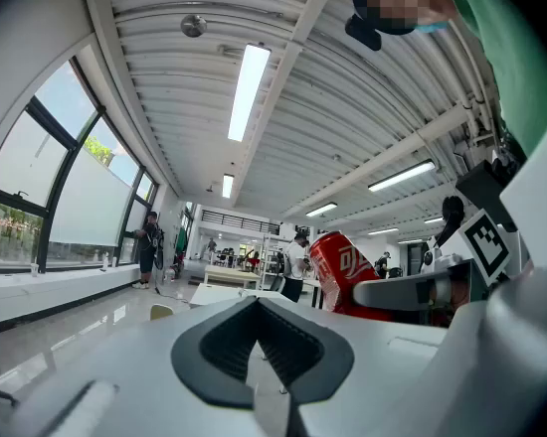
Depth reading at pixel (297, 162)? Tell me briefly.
Estimated at 8.9 feet.
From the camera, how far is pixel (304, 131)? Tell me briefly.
The camera is 6.5 feet from pixel (304, 131).
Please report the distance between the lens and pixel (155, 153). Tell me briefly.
It's roughly 7.5 feet from the lens.
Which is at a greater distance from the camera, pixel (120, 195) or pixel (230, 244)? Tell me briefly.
Pixel (230, 244) is the more distant one.
